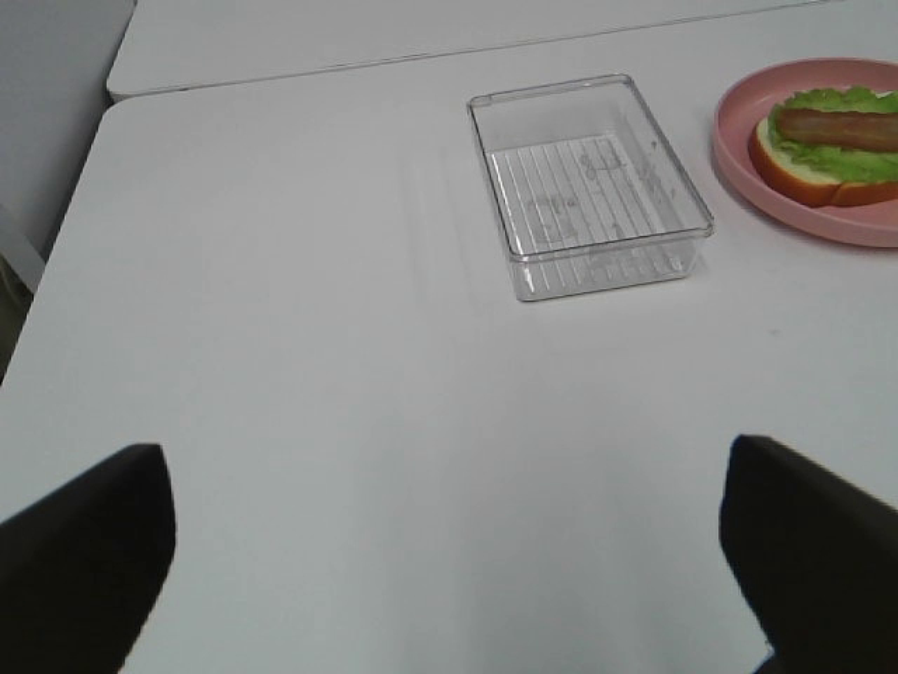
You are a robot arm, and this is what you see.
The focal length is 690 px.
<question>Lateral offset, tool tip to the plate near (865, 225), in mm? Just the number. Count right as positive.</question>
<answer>282</answer>
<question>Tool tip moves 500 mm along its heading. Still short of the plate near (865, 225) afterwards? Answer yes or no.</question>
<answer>no</answer>
